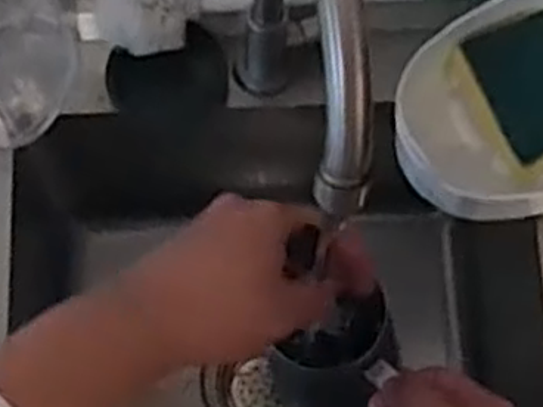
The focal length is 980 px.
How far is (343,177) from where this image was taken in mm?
390

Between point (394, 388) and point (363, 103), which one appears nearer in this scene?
point (363, 103)

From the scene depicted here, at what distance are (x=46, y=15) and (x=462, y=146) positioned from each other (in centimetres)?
29.1

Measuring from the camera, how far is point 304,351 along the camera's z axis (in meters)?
0.631

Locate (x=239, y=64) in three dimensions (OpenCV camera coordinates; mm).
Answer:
(-22, -96, 681)

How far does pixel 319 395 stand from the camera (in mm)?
668

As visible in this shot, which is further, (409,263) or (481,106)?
(409,263)

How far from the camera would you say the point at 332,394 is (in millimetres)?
663

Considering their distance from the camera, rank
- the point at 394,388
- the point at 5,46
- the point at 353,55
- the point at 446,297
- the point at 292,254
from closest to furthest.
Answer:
the point at 353,55 → the point at 292,254 → the point at 394,388 → the point at 5,46 → the point at 446,297

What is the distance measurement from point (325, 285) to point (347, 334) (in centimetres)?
12.2

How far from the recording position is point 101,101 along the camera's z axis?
2.222 feet

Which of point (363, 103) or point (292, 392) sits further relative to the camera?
point (292, 392)

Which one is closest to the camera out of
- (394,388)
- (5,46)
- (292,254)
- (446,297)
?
(292,254)

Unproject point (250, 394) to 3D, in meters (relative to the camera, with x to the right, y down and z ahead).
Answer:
(-0.019, 0.172, 0.879)

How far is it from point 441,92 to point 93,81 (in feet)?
0.791

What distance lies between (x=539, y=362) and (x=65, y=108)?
357mm

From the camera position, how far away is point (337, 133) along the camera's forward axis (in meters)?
0.375

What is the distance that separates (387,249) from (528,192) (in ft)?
0.800

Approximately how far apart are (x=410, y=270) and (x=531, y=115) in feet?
0.810

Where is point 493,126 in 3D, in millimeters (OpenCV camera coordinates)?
(147, -51, 664)

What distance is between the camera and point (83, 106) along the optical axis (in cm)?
67.3

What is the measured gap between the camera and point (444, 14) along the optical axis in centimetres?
68.6

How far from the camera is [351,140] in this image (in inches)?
14.73
